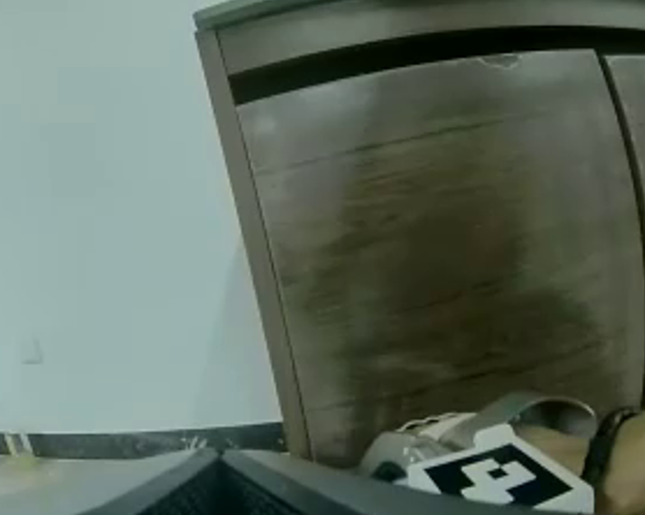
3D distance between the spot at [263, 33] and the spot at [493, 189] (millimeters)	235
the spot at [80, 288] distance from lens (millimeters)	783
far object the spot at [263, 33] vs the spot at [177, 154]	spot at [177, 154]
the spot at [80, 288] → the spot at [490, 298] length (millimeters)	924
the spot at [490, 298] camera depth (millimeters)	307
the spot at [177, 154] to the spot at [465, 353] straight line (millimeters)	769
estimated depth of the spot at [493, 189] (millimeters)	304
